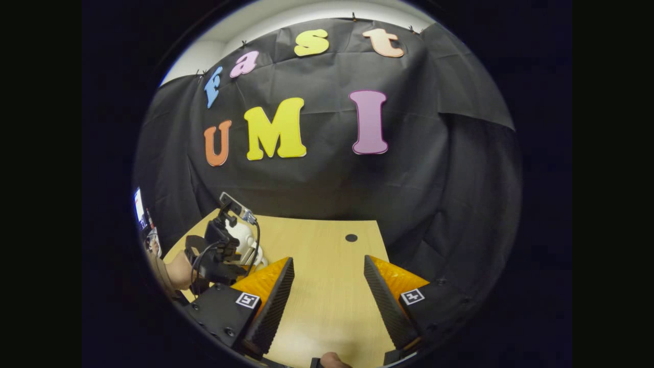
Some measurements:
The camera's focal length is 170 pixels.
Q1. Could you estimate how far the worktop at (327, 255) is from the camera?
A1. Maybe 25.2 inches.

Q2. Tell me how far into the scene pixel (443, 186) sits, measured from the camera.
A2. Approximately 29.6 inches.

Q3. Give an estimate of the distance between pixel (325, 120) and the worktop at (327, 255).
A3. roughly 25.4 inches

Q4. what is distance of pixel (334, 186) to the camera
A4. Approximately 31.3 inches.

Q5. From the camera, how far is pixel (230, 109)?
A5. Roughly 27.4 inches from the viewpoint.

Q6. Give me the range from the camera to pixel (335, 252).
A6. It's about 25.7 inches away.

